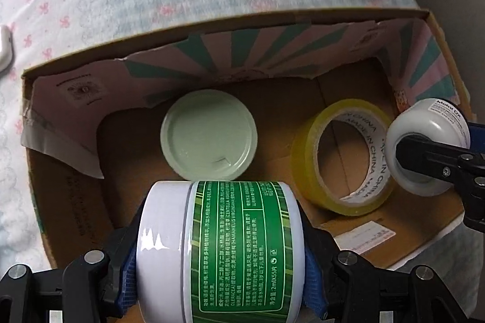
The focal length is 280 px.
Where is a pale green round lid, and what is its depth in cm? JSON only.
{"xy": [209, 135], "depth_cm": 19.5}
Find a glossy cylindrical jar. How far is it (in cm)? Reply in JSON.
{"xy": [220, 257], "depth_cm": 7.9}
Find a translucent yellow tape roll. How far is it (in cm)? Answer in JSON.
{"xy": [344, 157], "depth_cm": 24.4}
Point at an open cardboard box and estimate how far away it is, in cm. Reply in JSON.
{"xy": [71, 220], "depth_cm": 14.8}
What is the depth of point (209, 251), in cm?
8.0
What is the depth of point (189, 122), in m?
0.194
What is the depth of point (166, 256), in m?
0.079
